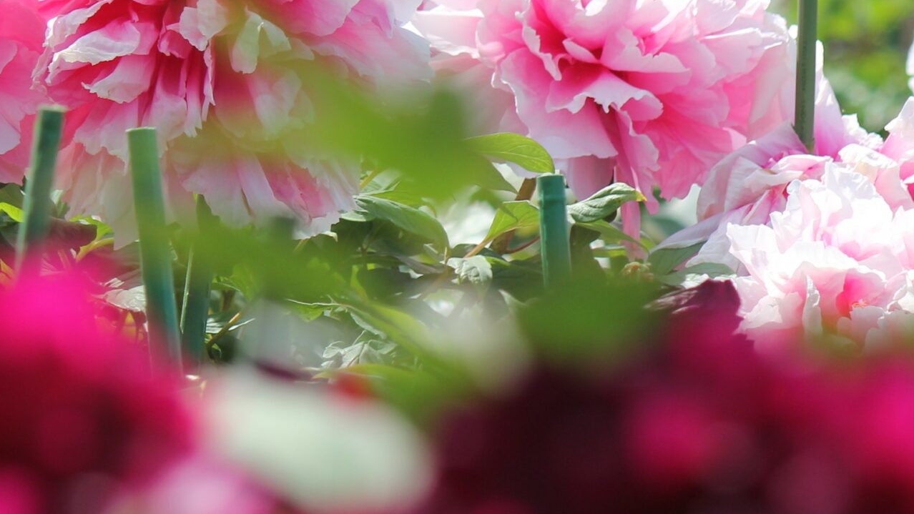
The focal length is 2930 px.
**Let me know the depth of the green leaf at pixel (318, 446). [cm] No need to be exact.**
About 88 cm

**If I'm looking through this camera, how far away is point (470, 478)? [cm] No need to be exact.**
About 87 cm

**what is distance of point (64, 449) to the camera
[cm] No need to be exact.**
About 89 cm

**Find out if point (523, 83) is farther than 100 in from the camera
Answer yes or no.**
No

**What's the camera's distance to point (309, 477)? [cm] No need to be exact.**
About 87 cm

